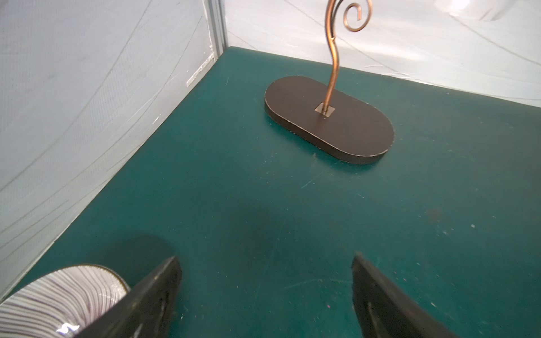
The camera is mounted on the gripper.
Q: How far is point <77, 22> from where the picture was taken?
Options: 0.22 meters | 0.11 meters | 0.92 meters | 0.45 meters
A: 0.22 meters
Q: Need to know the nearer one: point <359, 314> or point <70, 207>.
Options: point <70, 207> | point <359, 314>
A: point <359, 314>
Q: How far away from the viewer does point <350, 280> sit?
Options: 0.20 meters | 0.28 meters
A: 0.20 meters
